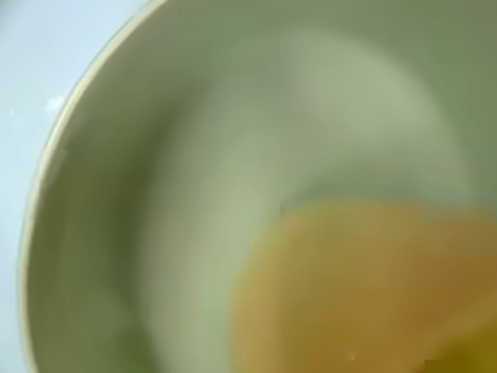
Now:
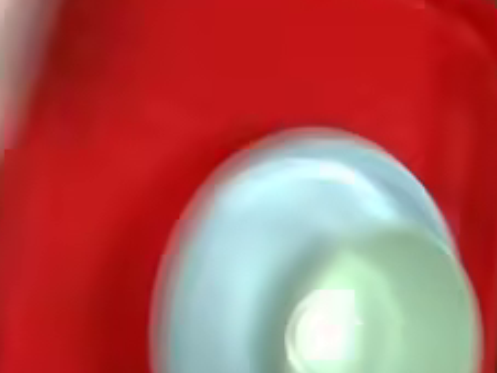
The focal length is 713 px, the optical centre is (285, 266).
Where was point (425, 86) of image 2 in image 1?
out of view
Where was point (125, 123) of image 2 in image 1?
out of view
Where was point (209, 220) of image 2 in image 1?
out of view
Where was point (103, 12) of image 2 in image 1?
out of view
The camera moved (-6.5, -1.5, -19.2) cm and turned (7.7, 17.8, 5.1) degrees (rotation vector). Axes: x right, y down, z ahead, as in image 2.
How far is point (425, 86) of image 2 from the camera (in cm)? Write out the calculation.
Same point in image 1: out of view, so can't triangulate
Estimated depth ≈ 39.9 cm
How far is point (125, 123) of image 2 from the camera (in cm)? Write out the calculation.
Same point in image 1: out of view, so can't triangulate
Estimated depth ≈ 29.7 cm
